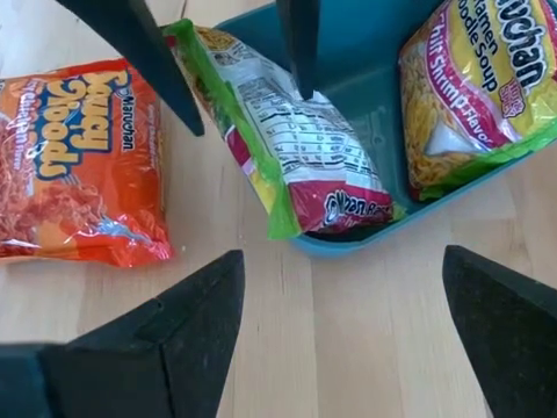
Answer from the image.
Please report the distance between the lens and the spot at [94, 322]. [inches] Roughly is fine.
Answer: 8 in
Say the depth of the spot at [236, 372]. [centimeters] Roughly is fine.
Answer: 20 cm
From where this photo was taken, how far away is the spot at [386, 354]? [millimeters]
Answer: 201 mm
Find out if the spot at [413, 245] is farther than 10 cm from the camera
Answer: yes
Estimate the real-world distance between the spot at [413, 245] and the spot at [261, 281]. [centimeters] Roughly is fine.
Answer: 10 cm
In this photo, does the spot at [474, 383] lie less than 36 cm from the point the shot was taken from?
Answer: yes
